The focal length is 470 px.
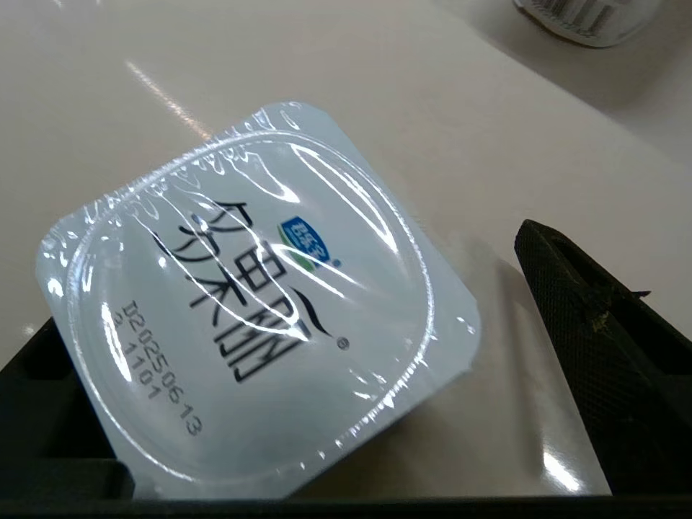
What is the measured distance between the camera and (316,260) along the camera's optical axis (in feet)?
0.312

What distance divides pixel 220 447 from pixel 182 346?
20 millimetres

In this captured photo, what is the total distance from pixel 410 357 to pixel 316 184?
0.137 feet

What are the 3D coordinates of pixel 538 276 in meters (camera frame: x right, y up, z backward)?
(0.046, -0.004, -0.117)

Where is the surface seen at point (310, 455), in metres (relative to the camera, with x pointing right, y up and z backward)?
(-0.006, -0.035, -0.083)

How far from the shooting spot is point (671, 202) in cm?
16.4

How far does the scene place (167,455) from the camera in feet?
0.265

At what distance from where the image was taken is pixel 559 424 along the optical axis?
0.465 feet

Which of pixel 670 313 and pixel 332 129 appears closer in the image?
pixel 332 129

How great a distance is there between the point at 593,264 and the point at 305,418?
7.0 cm

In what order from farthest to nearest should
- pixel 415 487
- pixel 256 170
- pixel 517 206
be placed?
1. pixel 517 206
2. pixel 415 487
3. pixel 256 170

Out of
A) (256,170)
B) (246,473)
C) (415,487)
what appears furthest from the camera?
(415,487)

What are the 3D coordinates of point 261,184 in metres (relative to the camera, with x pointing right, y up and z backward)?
(-0.019, 0.016, -0.101)

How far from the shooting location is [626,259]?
0.517 ft

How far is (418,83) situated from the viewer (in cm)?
18.2

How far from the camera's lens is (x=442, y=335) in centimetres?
9.4

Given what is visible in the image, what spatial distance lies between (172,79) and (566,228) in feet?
0.523

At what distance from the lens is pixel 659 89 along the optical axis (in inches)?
7.03

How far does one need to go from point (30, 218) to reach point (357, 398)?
152 mm

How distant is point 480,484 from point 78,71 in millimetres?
216

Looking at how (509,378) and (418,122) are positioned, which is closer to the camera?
(509,378)

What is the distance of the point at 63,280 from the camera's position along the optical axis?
8.9 cm

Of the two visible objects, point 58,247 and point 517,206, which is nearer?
point 58,247
